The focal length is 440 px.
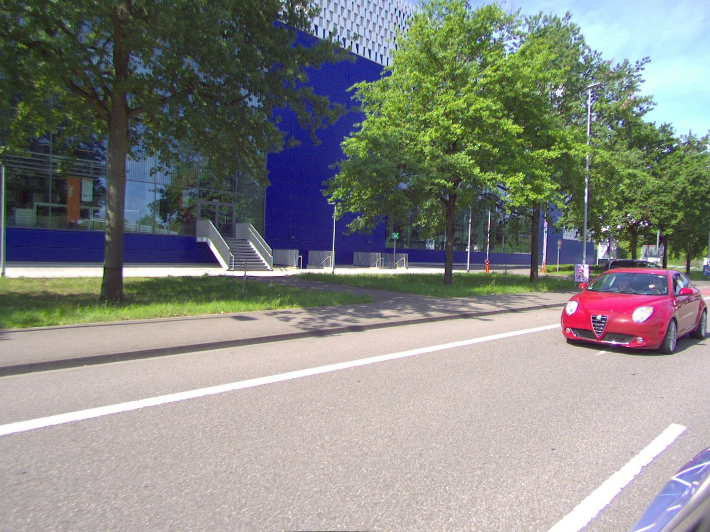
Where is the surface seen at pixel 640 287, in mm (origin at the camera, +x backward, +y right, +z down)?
(-9487, 5909, 427)

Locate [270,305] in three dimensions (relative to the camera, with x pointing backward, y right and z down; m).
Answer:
(-10.90, -2.11, 0.95)

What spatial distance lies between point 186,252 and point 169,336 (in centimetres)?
2128

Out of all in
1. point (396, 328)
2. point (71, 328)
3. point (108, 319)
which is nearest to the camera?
point (71, 328)

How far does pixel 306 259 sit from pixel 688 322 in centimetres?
2692

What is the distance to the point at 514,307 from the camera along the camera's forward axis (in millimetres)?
13819

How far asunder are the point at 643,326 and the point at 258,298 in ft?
31.4

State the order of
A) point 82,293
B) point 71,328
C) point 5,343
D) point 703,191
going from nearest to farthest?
point 5,343
point 71,328
point 82,293
point 703,191

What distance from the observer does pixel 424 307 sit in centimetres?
1261

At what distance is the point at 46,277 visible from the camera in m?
16.0

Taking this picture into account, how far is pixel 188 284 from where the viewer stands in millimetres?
16713

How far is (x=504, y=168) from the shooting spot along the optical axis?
1839cm

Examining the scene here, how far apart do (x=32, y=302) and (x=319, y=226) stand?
78.3 ft

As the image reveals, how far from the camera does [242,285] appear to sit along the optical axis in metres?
17.1

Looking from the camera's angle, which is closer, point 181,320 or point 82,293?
point 181,320

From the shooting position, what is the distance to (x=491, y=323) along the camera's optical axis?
10800 mm

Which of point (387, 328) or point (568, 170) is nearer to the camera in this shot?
point (387, 328)

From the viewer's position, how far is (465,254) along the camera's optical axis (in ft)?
197

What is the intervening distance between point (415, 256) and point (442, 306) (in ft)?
132

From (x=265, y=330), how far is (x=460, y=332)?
4024 millimetres

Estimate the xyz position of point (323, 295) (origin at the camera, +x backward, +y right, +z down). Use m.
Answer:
(-14.03, -1.03, 0.88)

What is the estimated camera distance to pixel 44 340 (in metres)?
6.66

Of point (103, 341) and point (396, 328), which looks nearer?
point (103, 341)
